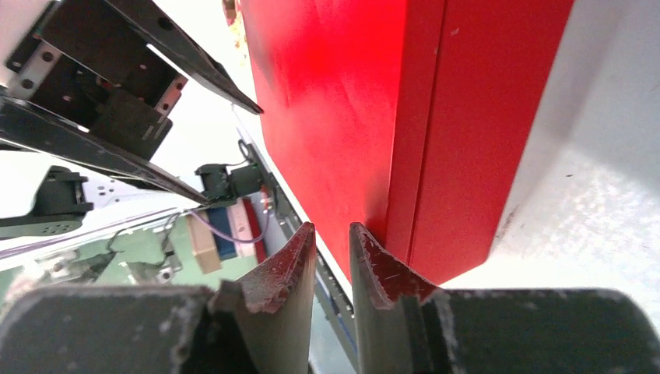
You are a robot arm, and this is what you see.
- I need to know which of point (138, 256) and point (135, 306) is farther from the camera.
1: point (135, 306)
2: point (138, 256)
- 2
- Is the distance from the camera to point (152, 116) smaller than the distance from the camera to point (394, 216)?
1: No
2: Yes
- 1
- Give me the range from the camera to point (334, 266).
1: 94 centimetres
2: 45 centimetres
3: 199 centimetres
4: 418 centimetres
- 2
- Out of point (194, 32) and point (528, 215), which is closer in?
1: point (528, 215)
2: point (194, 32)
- 1
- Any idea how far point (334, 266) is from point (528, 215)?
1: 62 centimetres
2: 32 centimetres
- 2
